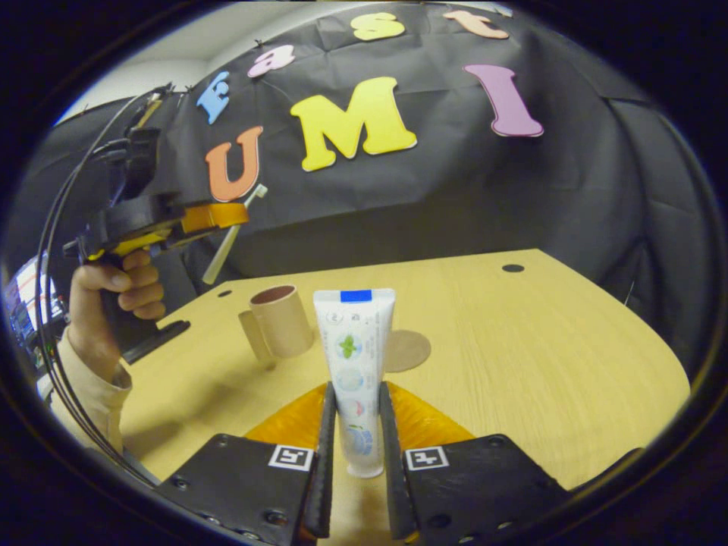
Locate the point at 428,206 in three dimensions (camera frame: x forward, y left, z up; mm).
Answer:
(566, -157, 185)

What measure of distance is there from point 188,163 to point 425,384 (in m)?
1.222

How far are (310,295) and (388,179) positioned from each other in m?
0.372

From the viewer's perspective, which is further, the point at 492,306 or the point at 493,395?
the point at 492,306

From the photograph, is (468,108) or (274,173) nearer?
(468,108)

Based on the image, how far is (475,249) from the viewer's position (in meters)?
0.574

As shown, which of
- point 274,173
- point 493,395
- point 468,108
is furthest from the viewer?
point 274,173

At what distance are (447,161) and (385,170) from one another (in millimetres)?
158

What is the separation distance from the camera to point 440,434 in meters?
0.077

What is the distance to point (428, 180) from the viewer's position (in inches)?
21.43

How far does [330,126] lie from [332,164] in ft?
0.494

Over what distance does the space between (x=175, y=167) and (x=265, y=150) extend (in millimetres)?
613

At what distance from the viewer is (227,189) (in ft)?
2.389

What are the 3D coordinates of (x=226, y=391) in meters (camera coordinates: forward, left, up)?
(0.251, 0.185, -0.179)

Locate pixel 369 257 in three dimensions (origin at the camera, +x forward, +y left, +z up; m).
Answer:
(0.656, -0.015, 0.047)

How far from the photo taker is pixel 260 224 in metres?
0.703

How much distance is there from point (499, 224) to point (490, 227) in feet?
0.090

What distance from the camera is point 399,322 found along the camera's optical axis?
35.3cm

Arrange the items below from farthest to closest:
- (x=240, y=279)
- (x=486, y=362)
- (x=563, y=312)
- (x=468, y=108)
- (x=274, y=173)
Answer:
(x=240, y=279)
(x=274, y=173)
(x=468, y=108)
(x=563, y=312)
(x=486, y=362)

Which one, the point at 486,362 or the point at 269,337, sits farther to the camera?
the point at 269,337

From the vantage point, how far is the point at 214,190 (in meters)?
0.746

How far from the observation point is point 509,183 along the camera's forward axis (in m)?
0.481

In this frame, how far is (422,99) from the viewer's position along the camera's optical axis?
0.486m
